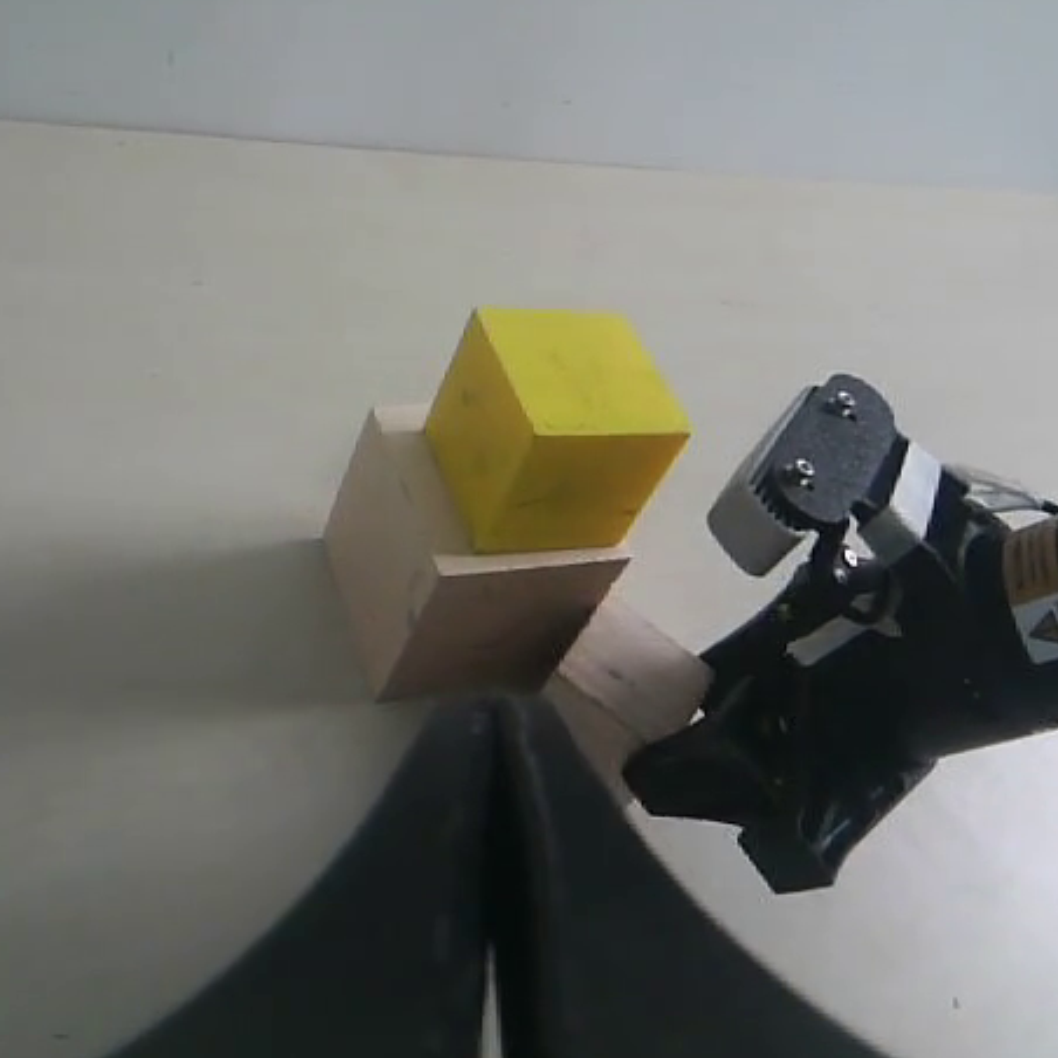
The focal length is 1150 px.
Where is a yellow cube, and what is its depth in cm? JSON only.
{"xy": [555, 429], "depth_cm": 35.2}
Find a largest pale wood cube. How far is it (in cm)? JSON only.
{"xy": [445, 621], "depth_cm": 40.0}
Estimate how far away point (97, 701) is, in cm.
39.3
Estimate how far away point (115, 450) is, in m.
0.470
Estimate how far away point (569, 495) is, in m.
0.378
